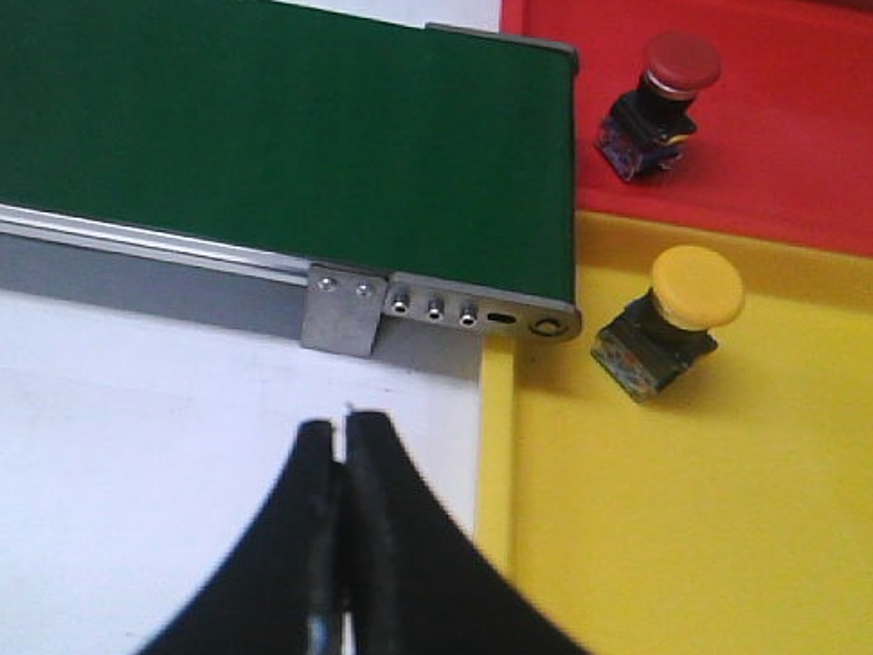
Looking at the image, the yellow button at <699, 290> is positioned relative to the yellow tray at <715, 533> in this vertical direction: up.
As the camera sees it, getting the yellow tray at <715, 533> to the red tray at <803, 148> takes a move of 10.8cm to the right, 17.8cm up and 13.5cm forward.
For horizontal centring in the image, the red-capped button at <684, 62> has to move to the left.
